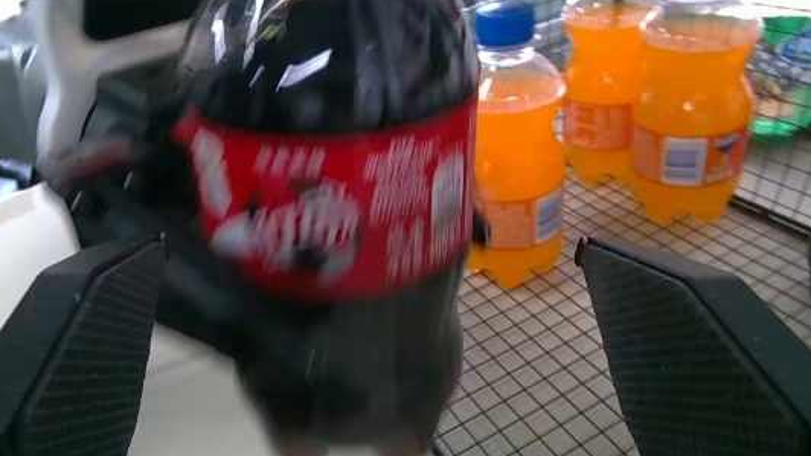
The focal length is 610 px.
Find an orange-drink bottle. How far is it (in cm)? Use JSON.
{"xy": [520, 86], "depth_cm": 30.3}
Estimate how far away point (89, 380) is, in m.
0.070
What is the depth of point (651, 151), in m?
0.359
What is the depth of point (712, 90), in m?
0.330
